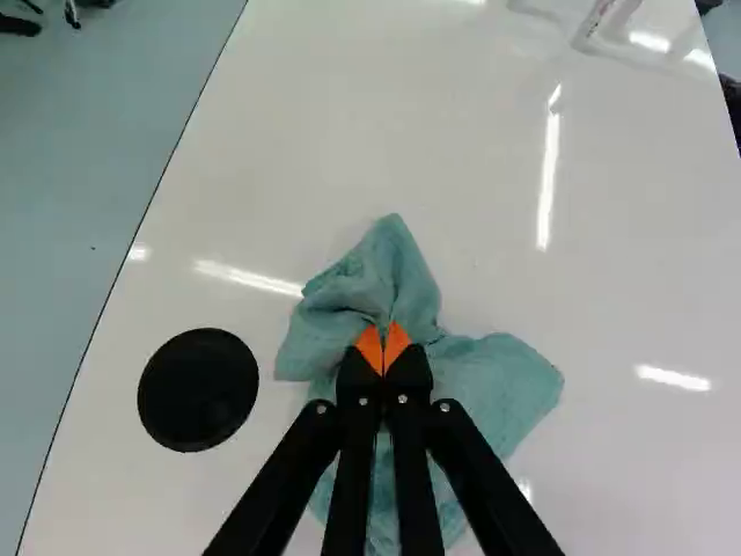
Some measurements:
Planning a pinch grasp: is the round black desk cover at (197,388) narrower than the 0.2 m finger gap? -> Yes
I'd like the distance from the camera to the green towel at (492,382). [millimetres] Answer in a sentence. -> Measured from the camera, the green towel at (492,382) is 200 mm away.
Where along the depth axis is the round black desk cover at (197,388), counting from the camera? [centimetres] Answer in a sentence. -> The round black desk cover at (197,388) sits 20.9 cm from the camera.
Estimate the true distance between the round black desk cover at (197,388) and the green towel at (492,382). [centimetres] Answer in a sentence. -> The distance separating the round black desk cover at (197,388) and the green towel at (492,382) is roughly 22.1 cm.
